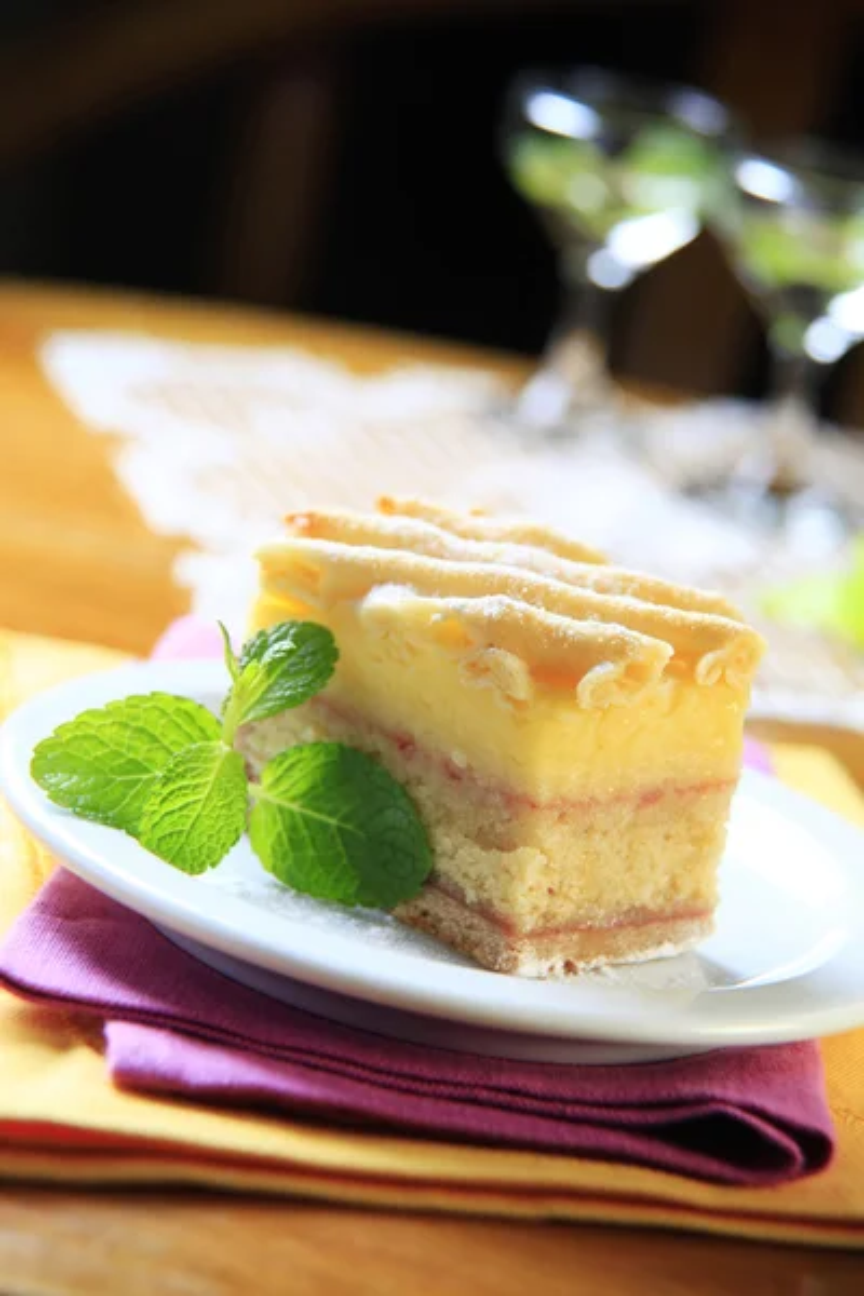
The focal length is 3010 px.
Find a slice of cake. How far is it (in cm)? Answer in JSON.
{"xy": [528, 724], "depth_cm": 46.7}
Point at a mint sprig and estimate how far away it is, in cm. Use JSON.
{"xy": [212, 791], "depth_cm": 48.0}
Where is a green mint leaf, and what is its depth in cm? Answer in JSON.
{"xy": [117, 754], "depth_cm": 48.2}
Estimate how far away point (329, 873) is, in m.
0.476
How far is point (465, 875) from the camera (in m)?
0.486
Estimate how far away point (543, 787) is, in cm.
47.1
